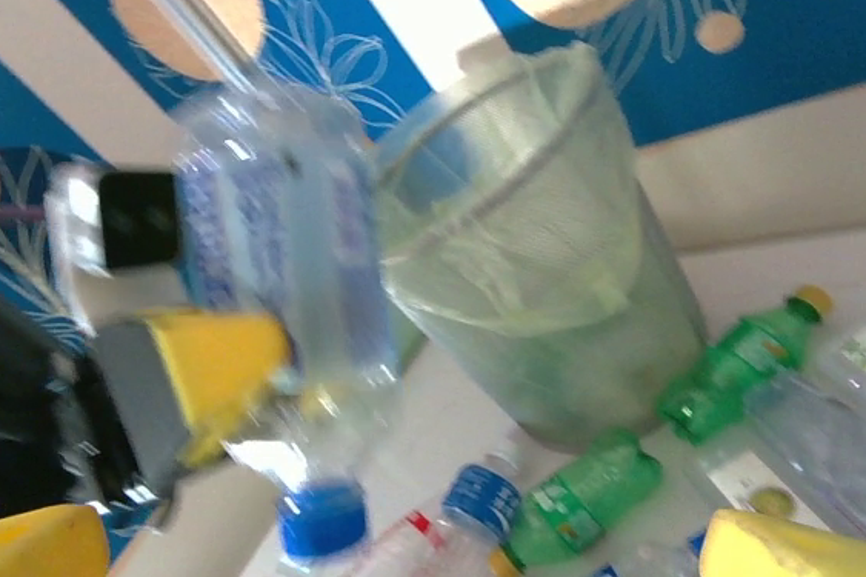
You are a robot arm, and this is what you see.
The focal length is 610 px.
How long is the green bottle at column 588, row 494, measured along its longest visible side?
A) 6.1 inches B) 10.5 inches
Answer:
A)
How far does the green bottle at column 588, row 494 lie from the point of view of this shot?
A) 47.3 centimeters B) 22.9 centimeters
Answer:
A)
